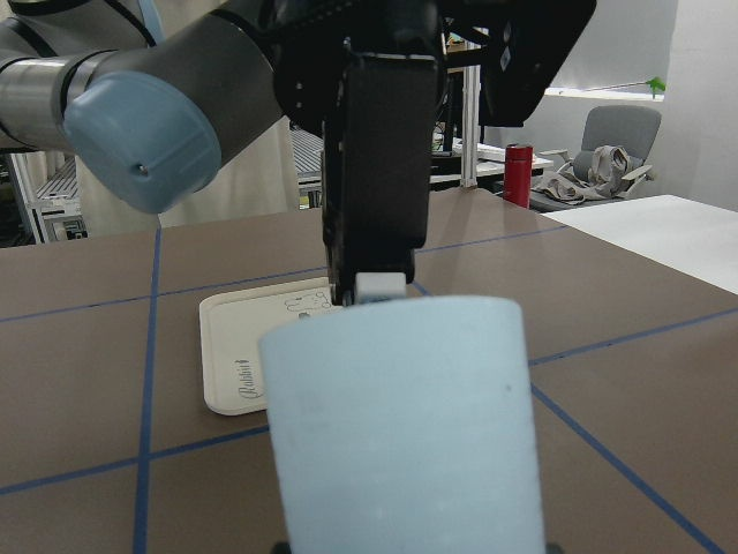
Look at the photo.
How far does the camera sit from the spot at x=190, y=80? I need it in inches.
10.3
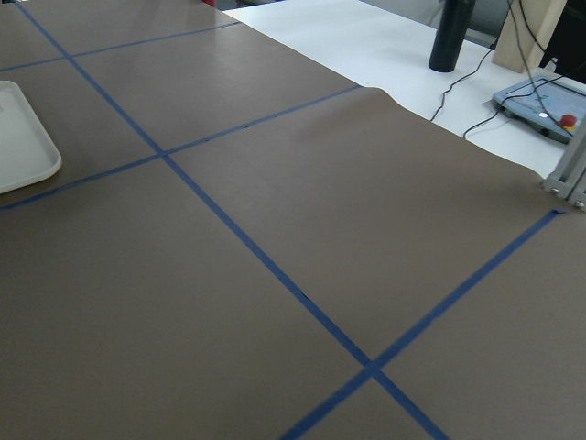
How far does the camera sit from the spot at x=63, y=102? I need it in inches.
27.1
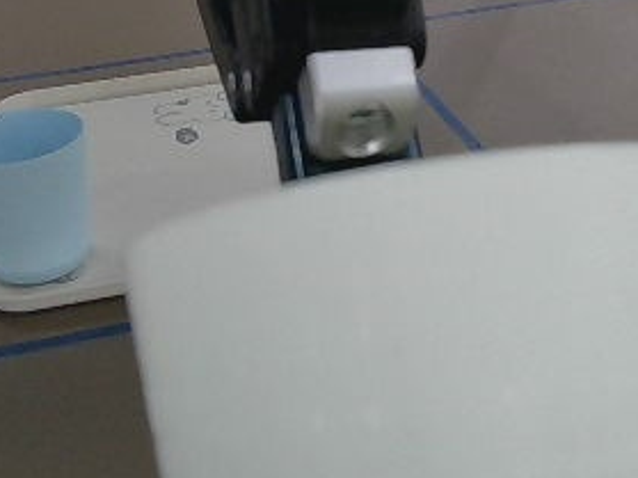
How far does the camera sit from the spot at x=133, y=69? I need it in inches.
36.0
